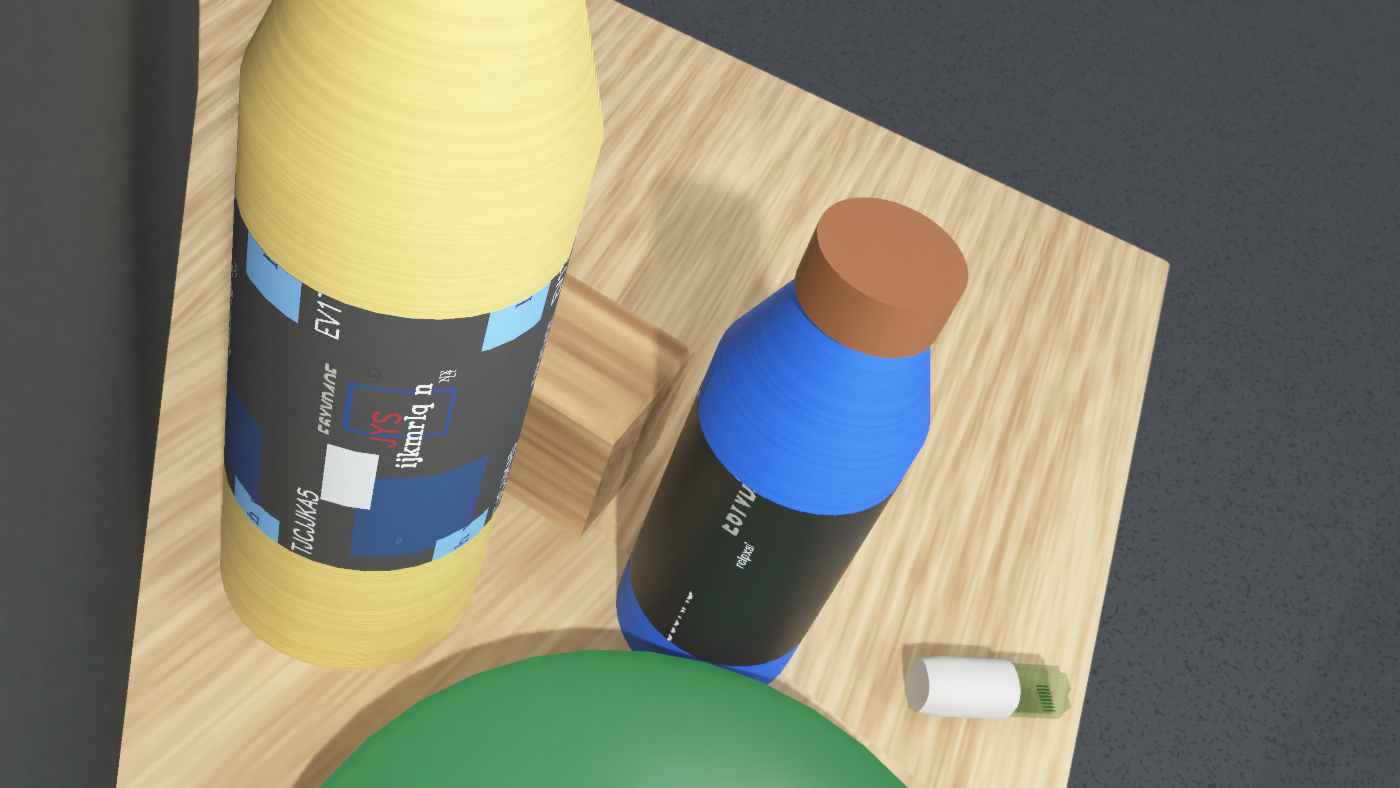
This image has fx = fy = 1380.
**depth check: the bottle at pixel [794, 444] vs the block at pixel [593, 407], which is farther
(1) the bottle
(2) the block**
(2)

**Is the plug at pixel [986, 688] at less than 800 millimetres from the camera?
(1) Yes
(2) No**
(1)

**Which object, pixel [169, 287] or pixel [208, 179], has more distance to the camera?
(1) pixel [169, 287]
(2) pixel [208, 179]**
(2)

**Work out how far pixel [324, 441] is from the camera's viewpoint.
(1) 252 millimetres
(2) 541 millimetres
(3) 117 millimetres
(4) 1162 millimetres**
(1)

